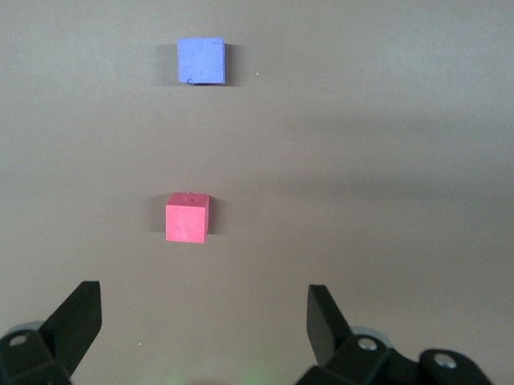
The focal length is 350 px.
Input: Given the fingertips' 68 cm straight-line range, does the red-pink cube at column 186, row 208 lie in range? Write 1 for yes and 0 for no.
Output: 1
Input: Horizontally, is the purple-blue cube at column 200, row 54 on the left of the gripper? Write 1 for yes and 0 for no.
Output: 1
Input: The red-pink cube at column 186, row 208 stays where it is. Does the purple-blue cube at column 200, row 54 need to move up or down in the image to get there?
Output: down
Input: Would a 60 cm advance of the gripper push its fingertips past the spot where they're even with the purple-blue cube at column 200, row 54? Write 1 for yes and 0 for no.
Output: 1
